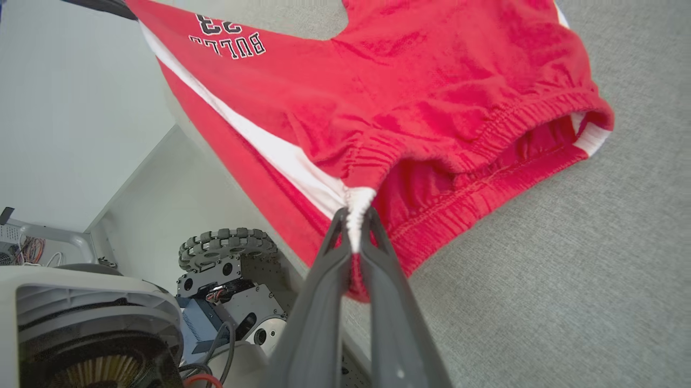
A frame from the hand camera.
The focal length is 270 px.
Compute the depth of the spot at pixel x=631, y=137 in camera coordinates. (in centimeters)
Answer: approx. 15.7 centimeters
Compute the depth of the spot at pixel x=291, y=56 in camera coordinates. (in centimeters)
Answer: approx. 24.5 centimeters
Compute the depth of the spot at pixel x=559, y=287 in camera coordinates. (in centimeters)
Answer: approx. 15.1 centimeters
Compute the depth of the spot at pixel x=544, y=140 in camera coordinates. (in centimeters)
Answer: approx. 16.8 centimeters
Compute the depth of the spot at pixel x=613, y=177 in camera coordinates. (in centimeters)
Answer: approx. 15.5 centimeters
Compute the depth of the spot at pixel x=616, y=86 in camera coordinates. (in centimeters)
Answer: approx. 17.0 centimeters
